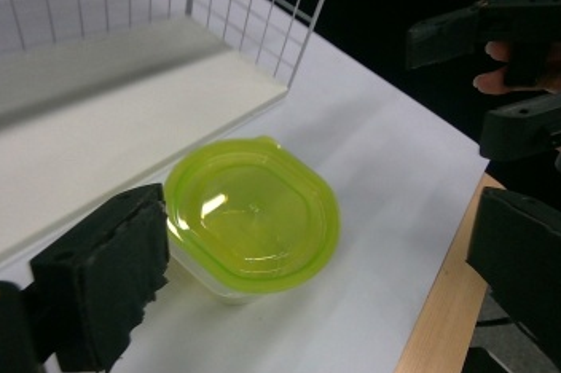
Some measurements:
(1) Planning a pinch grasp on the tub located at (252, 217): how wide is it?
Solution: Roughly 10.0 cm.
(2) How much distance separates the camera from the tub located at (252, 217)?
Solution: Roughly 20.6 cm.
